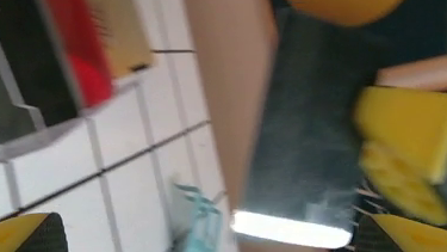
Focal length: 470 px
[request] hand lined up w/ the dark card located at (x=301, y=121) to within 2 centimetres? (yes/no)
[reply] no
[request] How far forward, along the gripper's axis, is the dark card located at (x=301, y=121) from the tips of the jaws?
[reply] 8.1 centimetres.
